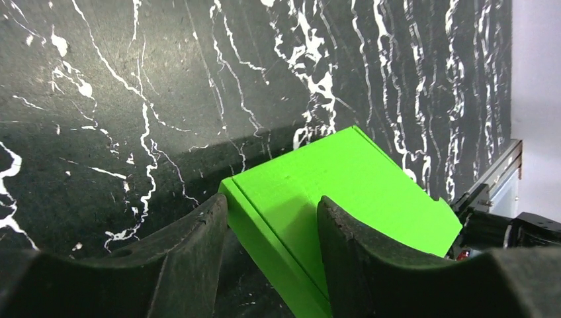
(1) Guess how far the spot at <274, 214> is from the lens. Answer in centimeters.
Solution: 14.6
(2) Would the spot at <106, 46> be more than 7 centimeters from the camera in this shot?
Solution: yes
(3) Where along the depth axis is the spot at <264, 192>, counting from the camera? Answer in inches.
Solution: 6.0
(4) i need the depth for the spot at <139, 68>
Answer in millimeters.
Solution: 157
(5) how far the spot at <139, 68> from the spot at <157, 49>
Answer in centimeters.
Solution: 1.5
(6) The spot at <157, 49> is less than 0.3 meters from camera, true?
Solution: yes
